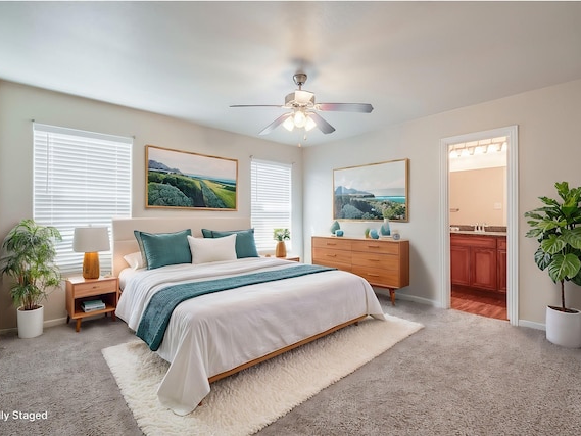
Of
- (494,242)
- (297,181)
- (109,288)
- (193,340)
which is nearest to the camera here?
(193,340)

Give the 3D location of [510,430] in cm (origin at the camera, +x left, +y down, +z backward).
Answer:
(-129, 125, -182)

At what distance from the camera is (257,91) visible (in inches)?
131

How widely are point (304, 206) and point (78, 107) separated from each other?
3982mm

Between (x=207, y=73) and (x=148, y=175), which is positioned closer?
(x=207, y=73)

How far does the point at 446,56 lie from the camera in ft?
8.75

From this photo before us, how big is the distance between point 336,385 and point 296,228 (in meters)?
3.91

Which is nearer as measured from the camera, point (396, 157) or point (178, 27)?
point (178, 27)

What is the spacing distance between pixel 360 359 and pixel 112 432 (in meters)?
1.88

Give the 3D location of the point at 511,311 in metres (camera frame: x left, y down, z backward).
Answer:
(-2.57, 1.10, -3.61)

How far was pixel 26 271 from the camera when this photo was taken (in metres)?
2.93

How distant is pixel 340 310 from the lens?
3.11 m

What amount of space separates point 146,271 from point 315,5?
9.66ft

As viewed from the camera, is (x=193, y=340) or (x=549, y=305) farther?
(x=549, y=305)

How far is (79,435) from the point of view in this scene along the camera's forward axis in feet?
5.55

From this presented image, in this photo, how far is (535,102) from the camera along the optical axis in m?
3.46

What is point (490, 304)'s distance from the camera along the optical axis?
4394 mm

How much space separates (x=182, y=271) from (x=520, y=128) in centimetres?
414

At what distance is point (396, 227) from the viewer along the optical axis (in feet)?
15.6

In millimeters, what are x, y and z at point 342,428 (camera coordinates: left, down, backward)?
(-308, 1256, -1816)

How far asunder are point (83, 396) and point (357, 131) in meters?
4.69

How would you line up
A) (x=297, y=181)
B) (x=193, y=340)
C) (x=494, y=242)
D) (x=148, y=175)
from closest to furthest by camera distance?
1. (x=193, y=340)
2. (x=148, y=175)
3. (x=494, y=242)
4. (x=297, y=181)

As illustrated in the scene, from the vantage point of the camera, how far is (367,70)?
2.90m
